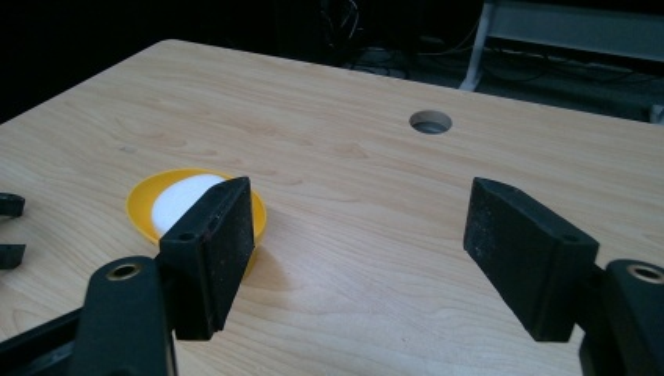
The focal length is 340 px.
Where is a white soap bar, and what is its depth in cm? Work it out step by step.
Location: (179, 198)
Opposite edges: (152, 223), (206, 174)
Apparent span = sqrt((206 - 152)^2 + (223 - 174)^2) = 73 px
Real span ≈ 5.5 cm
Depth = focal length * real span / apparent span = 340 * 5.5 / 73 = 25.6 cm
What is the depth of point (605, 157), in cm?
34.5
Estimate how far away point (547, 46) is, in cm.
169.9
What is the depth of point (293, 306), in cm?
25.9
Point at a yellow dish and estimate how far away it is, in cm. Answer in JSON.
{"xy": [141, 198], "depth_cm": 27.9}
